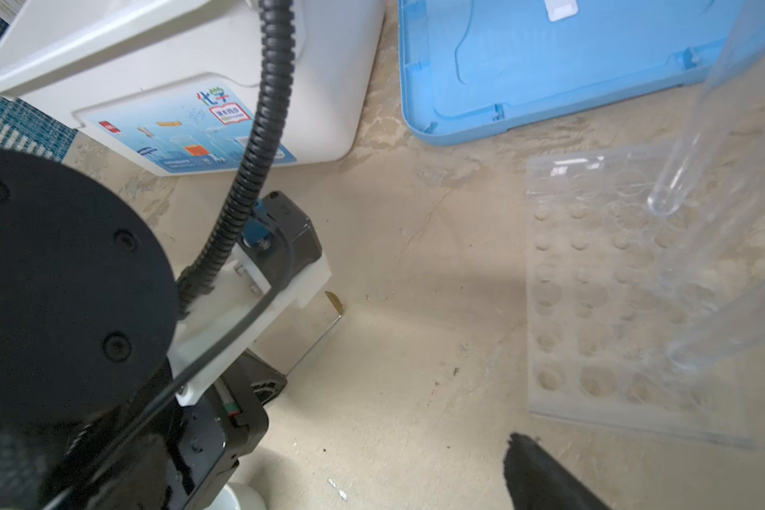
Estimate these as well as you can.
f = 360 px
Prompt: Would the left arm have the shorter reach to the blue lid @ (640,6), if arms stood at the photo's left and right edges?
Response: no

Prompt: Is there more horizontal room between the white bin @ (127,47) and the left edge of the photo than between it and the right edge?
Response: no

